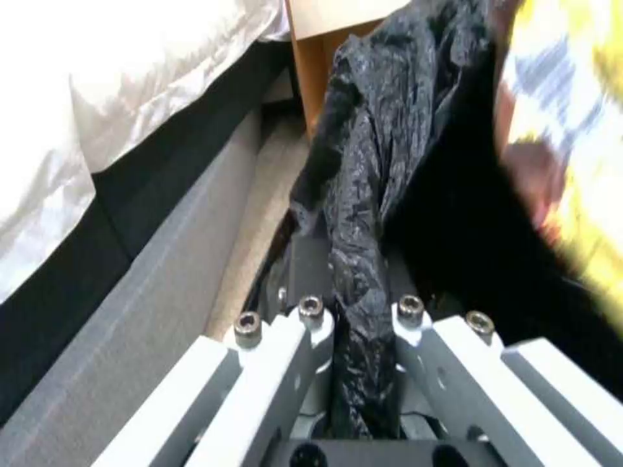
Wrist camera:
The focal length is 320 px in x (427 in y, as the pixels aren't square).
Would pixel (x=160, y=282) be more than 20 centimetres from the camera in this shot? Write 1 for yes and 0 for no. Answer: 1
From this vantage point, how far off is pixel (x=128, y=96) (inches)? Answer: About 17.2 inches.
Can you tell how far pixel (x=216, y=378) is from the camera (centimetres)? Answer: That's 7.7 centimetres.
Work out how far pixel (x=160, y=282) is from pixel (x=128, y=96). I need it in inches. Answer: Around 8.7 inches.
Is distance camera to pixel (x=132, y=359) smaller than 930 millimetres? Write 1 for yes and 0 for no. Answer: 1
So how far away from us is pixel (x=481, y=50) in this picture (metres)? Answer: I'd estimate 0.120 metres.
